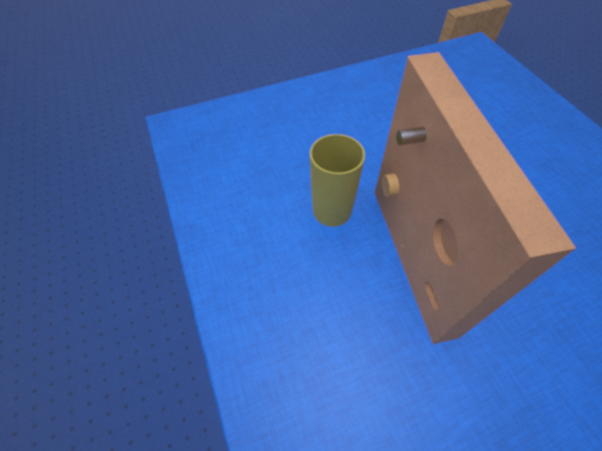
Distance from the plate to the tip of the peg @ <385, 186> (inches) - 0.4 inches
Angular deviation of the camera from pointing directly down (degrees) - 33 degrees
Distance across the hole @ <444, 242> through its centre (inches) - 1.4 inches
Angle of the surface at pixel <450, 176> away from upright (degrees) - 0 degrees
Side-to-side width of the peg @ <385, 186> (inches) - 0.9 inches
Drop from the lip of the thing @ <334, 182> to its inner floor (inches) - 3.4 inches
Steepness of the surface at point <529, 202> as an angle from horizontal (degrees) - 0 degrees
